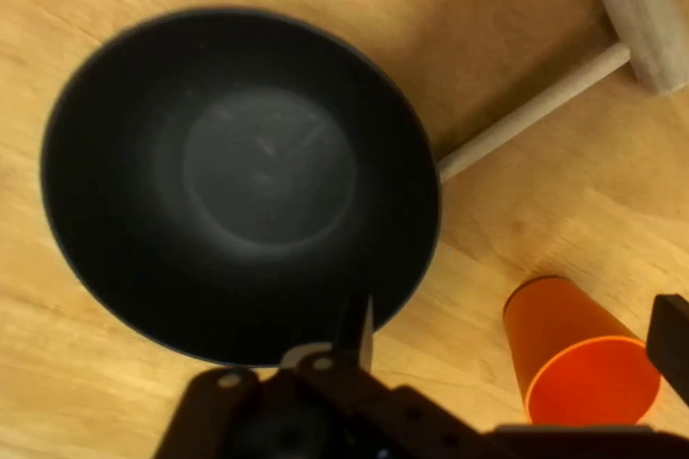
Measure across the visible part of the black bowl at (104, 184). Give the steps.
Physical size ~ 16.9 cm
Opposite edges: (61, 250), (417, 117)
Size in pixels = sqrt((417 - 61)**2 + (250 - 117)**2) = 380 px
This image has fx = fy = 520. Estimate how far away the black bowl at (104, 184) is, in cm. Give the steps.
Distance = focal length * physical size / size in pixels = 520 * 16.9 / 380 = 23.1 cm
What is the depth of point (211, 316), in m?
0.279
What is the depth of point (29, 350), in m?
0.326
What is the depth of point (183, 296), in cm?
27.5
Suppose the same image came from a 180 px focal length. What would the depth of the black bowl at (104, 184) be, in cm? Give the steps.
Distance = focal length * physical size / size in pixels = 180 * 16.9 / 380 = 8.0 cm
